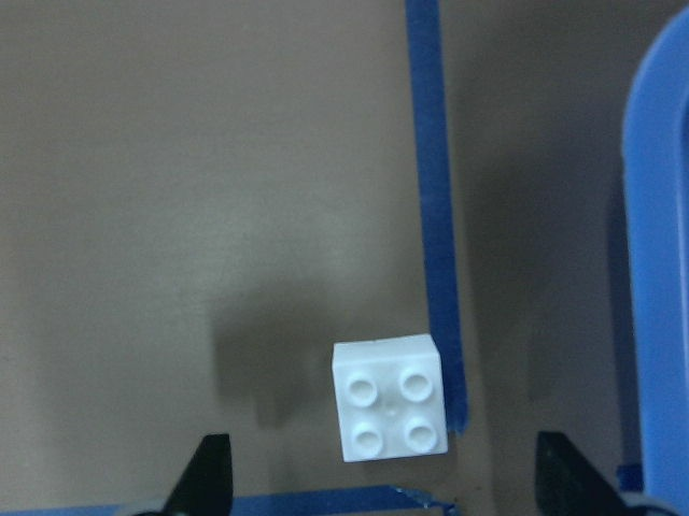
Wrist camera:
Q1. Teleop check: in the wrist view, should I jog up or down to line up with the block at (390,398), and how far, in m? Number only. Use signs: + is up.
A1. 0.017

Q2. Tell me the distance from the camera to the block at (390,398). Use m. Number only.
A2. 0.150

